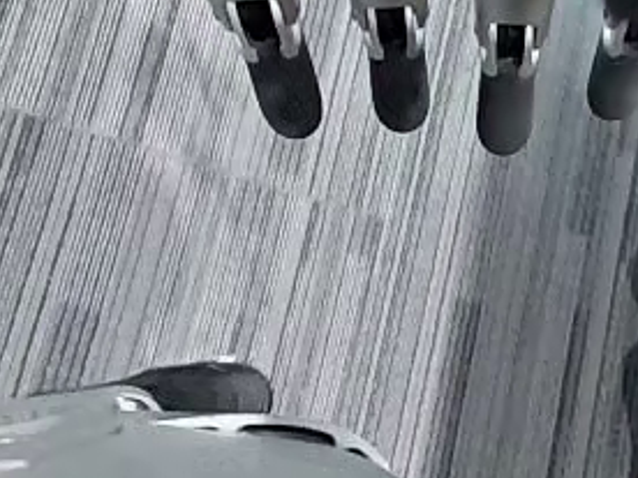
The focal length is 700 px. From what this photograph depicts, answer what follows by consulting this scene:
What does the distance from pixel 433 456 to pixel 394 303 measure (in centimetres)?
14.8

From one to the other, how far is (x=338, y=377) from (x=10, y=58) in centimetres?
37.9

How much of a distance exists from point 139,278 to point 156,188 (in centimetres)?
7.9

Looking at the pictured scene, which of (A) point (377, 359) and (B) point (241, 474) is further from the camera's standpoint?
(A) point (377, 359)

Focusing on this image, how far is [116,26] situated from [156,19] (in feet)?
0.108

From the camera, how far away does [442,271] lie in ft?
2.164

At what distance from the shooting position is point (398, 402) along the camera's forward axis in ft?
2.082

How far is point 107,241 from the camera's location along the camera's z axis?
2.059ft

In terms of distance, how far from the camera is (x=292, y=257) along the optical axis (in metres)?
0.645

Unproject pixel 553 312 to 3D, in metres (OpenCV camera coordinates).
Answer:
(0.234, 0.073, 0.668)

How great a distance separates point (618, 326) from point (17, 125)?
1.889 ft

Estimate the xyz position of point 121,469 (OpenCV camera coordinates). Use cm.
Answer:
(-3.3, 3.9, 12.1)

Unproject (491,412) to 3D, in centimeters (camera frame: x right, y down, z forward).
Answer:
(16.5, 16.7, 64.4)

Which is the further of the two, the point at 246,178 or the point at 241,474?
the point at 246,178

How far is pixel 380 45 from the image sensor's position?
17.6 centimetres

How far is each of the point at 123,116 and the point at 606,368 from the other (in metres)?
0.508

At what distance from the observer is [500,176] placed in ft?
2.241

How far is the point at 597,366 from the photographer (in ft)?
2.177

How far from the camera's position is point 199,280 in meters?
0.631

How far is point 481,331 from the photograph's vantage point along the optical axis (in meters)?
0.656

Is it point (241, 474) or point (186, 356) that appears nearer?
point (241, 474)
